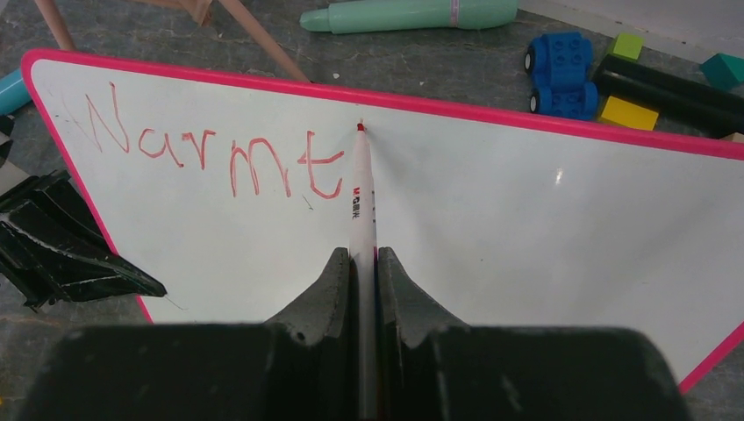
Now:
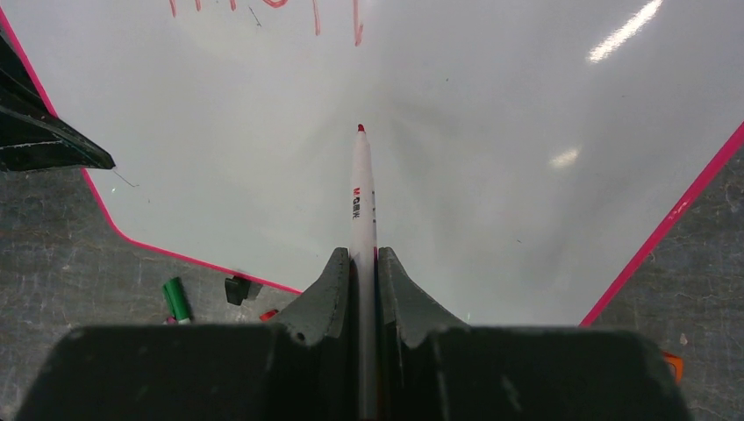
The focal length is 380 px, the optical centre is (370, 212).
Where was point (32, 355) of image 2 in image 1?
out of view
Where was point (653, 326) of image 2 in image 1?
out of view
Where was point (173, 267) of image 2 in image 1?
hidden
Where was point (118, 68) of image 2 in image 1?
[185, 225]
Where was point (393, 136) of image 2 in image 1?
hidden
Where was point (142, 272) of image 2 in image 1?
hidden
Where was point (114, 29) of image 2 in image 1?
[186, 199]
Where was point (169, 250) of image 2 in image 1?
hidden
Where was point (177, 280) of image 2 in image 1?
hidden
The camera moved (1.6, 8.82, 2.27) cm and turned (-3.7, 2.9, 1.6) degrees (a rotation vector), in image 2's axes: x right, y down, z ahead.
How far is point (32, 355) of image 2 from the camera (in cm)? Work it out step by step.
Match in image 1: out of view, so can't triangulate
Estimated depth: about 38.0 cm
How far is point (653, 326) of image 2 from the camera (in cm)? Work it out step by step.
Match in image 1: out of view, so can't triangulate
Estimated depth: about 34.5 cm
